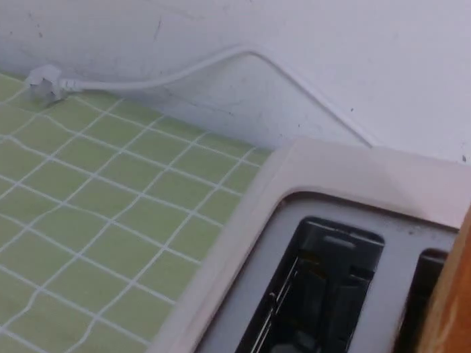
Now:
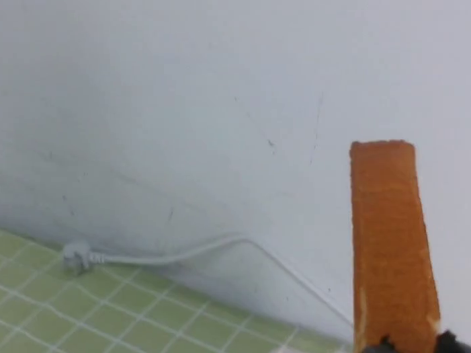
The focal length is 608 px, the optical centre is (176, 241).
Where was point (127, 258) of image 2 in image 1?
[107, 86]
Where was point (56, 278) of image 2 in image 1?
[21, 110]
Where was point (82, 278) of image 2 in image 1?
[53, 110]
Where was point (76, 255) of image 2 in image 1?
[45, 81]
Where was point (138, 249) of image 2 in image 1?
[119, 74]
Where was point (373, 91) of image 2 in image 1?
out of view
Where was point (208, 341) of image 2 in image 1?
[202, 176]
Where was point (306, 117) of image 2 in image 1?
out of view
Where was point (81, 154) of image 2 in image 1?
out of view
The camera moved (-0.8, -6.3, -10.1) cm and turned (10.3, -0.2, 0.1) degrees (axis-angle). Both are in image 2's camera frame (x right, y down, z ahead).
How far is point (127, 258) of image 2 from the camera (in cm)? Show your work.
In image 1: (107, 86)
Lens distortion: small
Without the rotation = (107, 86) rotated by (-10.3, 0.2, -0.1) degrees = (111, 199)
Parallax in y = 199 - 258 = -59 px
Pixels from centre = 199 - 241 = -42 px
Depth = (focal length × move down - pixels from centre × move ahead) / parallax = (608 × (-6.3) - (-42) × (-10.1)) / (-59) = (-3830.4 - 424.2) / (-59) = -4254.6 / (-59) = 72.1 cm
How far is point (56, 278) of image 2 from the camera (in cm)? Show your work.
In image 1: (21, 110)
Lens distortion: small
Without the rotation = (21, 110) rotated by (-10.3, 0.2, -0.1) degrees = (26, 222)
Parallax in y = 222 - 278 = -56 px
Pixels from centre = 222 - 241 = -19 px
Depth = (focal length × move down - pixels from centre × move ahead) / parallax = (608 × (-6.3) - (-19) × (-10.1)) / (-56) = (-3830.4 - 191.9) / (-56) = -4022.3 / (-56) = 71.8 cm
